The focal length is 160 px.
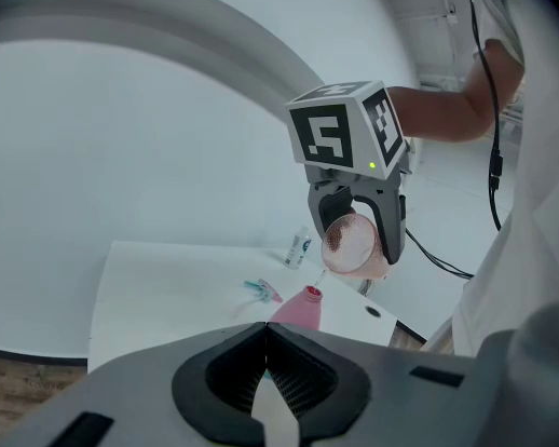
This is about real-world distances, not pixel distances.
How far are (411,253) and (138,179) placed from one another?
9.316 feet

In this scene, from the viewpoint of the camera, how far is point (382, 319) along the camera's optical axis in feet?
1.546

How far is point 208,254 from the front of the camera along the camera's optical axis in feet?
1.656

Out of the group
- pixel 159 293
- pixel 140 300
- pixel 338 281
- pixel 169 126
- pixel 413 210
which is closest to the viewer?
pixel 140 300

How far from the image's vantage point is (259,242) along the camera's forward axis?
779 mm

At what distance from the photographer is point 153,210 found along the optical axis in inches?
17.56

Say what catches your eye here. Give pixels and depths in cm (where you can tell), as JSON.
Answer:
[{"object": "cup", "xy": [353, 243]}, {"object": "container", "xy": [299, 308], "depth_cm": 19.0}, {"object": "small white bottle", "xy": [297, 249], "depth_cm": 63.1}]

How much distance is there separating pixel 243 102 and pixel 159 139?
328mm

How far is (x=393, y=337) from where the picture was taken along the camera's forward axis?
155.9 centimetres

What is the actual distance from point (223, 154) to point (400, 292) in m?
2.700

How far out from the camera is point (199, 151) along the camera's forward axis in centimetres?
49.5

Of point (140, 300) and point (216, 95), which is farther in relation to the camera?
point (216, 95)

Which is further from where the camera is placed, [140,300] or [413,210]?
[413,210]

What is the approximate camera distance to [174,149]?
441 mm

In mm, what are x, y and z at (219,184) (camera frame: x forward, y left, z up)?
(575, 218, 149)

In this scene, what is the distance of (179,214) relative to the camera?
0.507 metres

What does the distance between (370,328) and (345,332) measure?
114 mm

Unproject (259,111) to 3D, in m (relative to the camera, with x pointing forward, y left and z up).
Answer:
(0.587, 0.071, 0.444)
